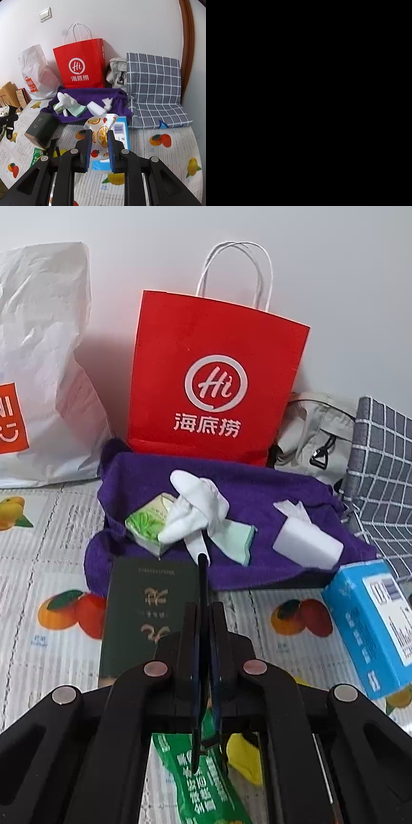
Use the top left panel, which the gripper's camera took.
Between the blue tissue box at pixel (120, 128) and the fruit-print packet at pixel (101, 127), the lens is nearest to the fruit-print packet.
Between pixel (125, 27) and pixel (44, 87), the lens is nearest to pixel (125, 27).
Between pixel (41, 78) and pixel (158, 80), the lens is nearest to pixel (158, 80).
